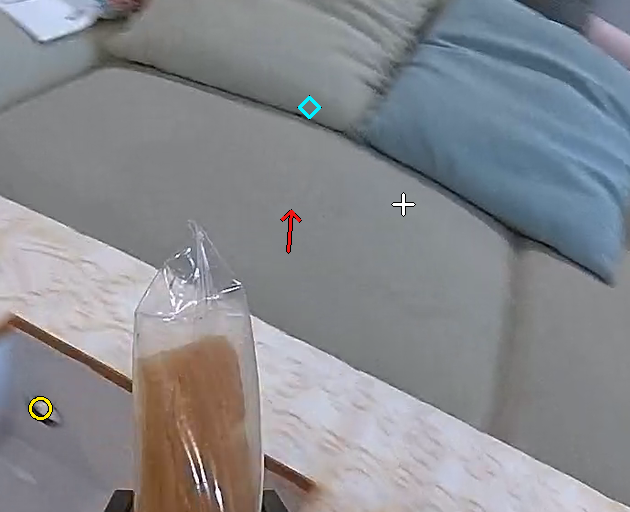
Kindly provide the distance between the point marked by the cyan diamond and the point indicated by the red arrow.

Approximately 0.26 m.

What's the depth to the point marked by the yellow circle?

Approximately 0.40 m.

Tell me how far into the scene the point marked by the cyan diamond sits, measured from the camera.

Approximately 1.00 m.

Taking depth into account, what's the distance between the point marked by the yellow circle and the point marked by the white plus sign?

Approximately 0.60 m.

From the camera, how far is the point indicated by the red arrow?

Approximately 0.80 m.

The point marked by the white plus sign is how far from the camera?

Approximately 0.90 m.

